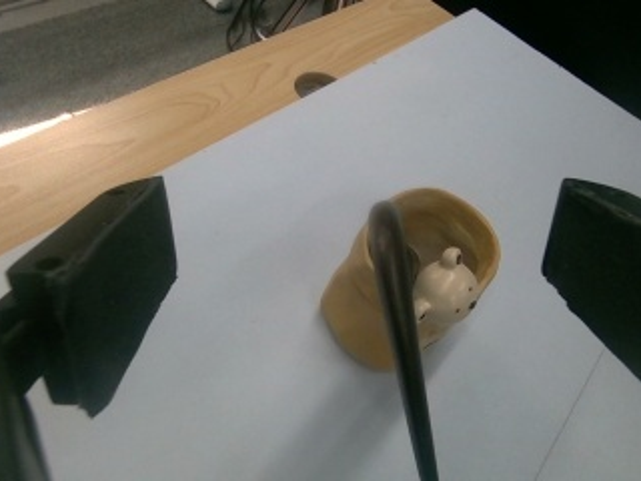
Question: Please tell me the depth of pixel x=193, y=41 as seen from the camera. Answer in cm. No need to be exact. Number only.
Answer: 140

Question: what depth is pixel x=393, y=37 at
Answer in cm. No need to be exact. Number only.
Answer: 48

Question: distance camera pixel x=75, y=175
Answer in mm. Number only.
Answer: 315

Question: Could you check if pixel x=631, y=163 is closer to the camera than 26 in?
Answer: Yep.

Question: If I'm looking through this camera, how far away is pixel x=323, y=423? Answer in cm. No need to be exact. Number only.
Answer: 24

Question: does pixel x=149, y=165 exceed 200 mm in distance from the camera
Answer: Yep.

